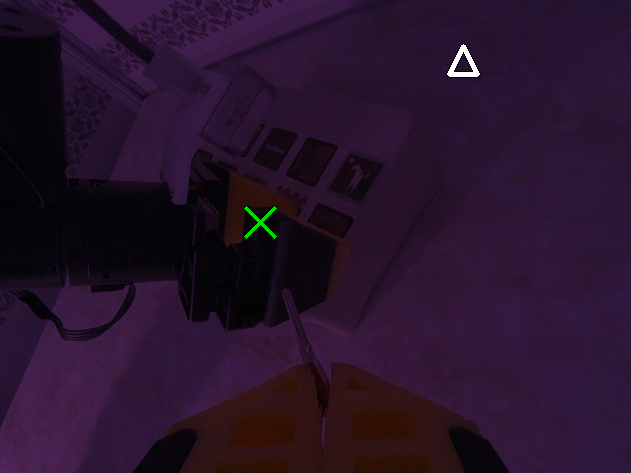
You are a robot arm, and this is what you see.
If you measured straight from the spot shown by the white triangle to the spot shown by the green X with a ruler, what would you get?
31.3 cm
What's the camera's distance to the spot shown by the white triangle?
Its depth is about 38.4 cm.
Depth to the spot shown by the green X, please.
I'd say 18.8 cm.
